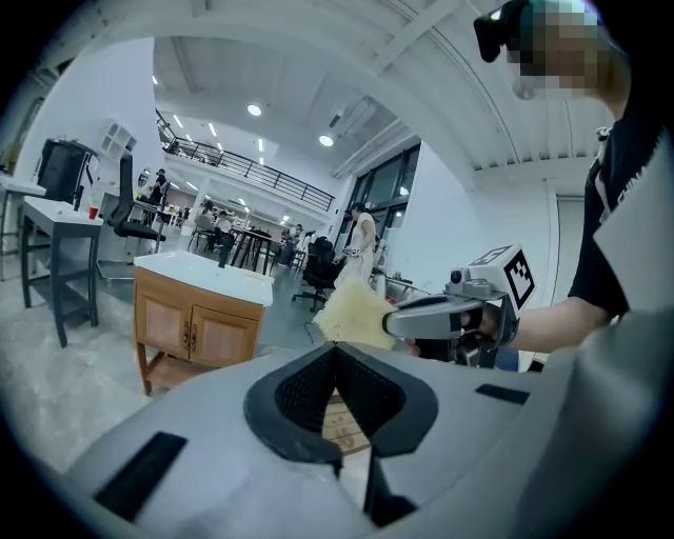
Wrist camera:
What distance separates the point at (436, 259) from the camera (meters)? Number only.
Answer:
2.080
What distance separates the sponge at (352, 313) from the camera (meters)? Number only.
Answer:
0.166
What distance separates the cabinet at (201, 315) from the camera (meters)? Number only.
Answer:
0.514
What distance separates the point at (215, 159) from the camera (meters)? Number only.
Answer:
4.764
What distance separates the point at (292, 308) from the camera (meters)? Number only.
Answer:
2.008
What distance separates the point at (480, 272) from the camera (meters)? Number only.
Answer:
0.169
